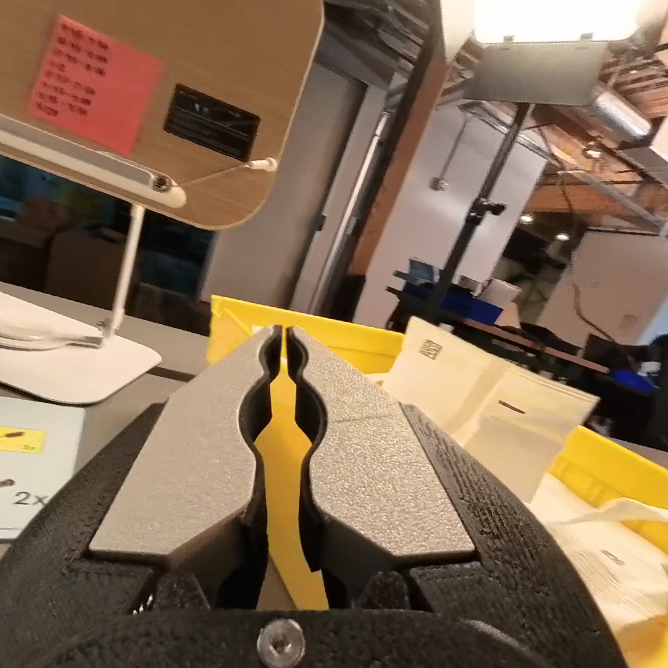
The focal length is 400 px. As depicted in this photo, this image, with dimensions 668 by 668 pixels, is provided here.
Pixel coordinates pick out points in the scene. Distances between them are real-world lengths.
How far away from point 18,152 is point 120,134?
75 mm

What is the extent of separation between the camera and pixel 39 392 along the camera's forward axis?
25.7 cm

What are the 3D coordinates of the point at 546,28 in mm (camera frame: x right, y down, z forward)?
(281, -410, 628)

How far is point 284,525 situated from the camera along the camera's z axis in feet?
0.652

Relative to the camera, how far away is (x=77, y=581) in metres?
0.053

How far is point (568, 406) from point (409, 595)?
22.0 cm

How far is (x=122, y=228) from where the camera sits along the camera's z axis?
374.0 cm

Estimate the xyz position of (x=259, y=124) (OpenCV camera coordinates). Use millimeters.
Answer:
(-65, -170, 342)

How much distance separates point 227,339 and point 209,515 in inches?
8.66

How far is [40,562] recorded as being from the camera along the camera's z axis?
0.055 m

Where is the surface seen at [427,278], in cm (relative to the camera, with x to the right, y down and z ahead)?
(52.9, -30.6, 252.0)

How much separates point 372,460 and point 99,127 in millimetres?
344

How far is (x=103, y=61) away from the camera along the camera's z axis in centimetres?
30.7

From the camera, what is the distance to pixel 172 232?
3.825 meters

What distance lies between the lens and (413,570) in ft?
0.203

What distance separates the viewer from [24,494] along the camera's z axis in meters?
0.177
